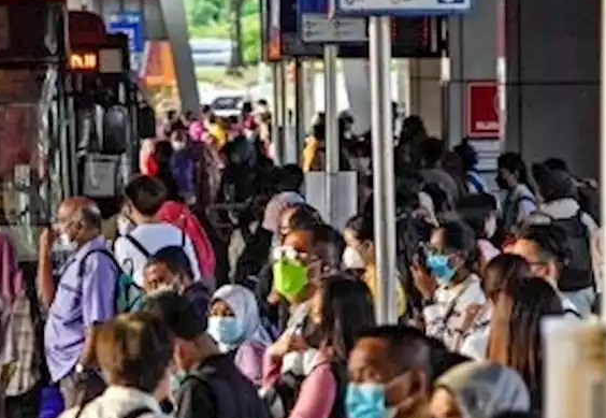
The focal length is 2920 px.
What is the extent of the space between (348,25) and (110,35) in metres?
12.1

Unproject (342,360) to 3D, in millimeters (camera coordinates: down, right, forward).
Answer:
(485, 125, 9344)

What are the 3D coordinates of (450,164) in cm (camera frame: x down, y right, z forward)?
(-38, 127, 2517)

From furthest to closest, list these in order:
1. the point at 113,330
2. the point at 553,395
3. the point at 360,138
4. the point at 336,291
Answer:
the point at 360,138
the point at 336,291
the point at 113,330
the point at 553,395

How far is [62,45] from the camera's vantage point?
16633mm

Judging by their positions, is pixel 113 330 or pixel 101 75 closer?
pixel 113 330

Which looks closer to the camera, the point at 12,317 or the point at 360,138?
the point at 12,317

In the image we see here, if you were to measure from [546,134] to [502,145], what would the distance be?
30.9 inches

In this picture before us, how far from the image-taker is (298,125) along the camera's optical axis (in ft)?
129

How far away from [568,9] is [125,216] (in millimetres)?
15797

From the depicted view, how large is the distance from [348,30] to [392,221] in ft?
28.3

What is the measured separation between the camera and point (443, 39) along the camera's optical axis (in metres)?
32.7

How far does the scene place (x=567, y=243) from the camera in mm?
13766

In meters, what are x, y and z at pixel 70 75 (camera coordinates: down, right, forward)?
(-0.77, -1.35, 16.90)

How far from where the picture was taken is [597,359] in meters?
5.80

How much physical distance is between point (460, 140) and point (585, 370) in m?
31.6

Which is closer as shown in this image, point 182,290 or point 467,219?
point 182,290

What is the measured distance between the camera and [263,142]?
50.8 metres

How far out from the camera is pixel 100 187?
2004 centimetres

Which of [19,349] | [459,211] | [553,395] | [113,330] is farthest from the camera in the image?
[459,211]

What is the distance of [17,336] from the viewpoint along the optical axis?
14.9 m

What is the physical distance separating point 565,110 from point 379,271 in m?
18.7

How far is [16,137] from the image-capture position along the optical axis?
16491 mm
